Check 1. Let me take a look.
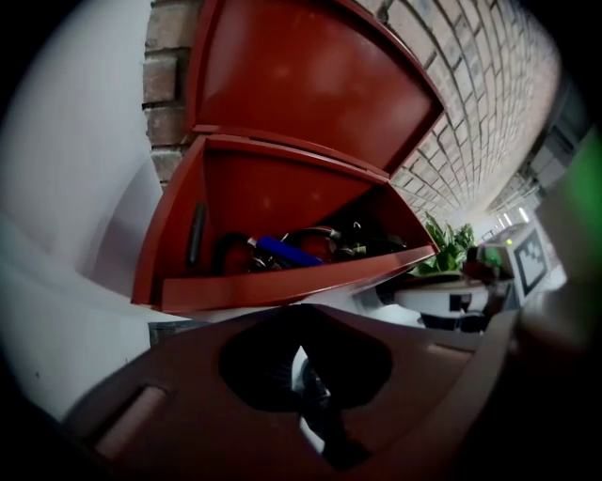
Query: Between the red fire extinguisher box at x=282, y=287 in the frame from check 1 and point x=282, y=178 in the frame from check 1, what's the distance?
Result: ~18.6 cm
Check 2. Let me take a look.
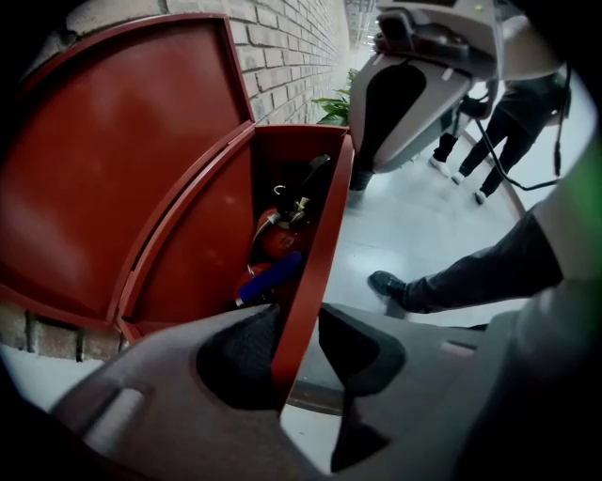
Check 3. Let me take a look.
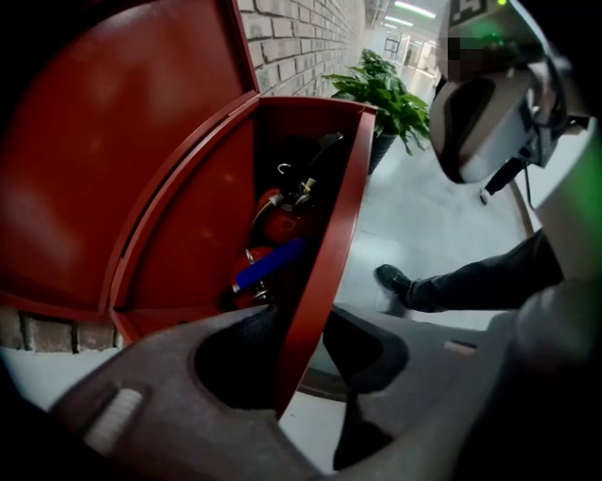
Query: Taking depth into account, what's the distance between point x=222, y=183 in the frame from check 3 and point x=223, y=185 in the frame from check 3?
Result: ~0.4 cm
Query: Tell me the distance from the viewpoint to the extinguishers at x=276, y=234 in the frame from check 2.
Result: ~25.0 cm
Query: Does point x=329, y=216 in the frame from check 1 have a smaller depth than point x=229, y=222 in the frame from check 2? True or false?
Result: False
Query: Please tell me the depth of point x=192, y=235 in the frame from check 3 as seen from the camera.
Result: ~16.5 cm
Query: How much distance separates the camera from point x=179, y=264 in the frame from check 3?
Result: ~15.5 cm
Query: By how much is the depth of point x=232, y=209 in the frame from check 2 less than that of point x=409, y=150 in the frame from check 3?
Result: 28.8 cm
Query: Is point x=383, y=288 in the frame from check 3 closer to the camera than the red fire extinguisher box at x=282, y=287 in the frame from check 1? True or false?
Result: False
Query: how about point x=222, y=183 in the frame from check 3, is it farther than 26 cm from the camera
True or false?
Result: False
